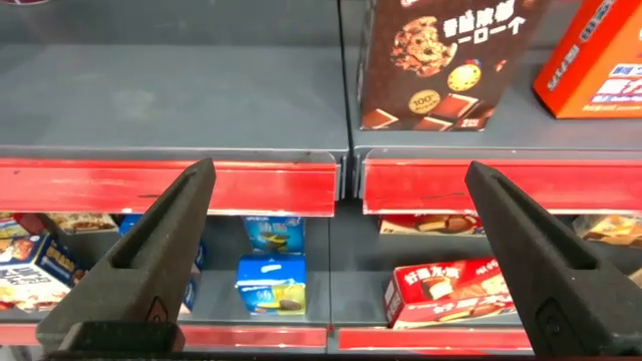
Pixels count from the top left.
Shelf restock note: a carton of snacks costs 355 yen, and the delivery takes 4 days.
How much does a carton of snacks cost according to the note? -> A carton of snacks costs 355 yen.
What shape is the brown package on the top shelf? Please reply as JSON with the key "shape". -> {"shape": "rectangular box"}
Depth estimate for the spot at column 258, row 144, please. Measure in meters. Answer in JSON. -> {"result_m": 0.231}
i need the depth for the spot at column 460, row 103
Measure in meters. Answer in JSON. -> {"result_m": 0.215}
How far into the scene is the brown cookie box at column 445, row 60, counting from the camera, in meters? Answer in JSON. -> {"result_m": 0.192}
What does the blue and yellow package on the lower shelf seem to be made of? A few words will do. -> Printed cardboard
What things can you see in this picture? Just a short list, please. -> Snack boxes, grey shelves, red shelf-edge strips, black gripper fingers
